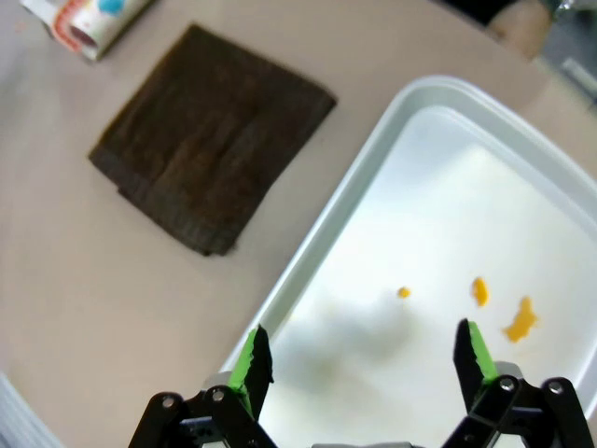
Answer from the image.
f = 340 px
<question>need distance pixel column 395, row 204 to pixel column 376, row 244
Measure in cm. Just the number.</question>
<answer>3.3</answer>
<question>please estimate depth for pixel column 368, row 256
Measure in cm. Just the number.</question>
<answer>23.8</answer>
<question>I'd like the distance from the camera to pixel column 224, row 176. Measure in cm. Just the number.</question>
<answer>24.3</answer>
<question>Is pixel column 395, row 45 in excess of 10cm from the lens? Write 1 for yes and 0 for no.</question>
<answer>1</answer>
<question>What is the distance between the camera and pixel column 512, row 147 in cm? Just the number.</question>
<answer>23.5</answer>
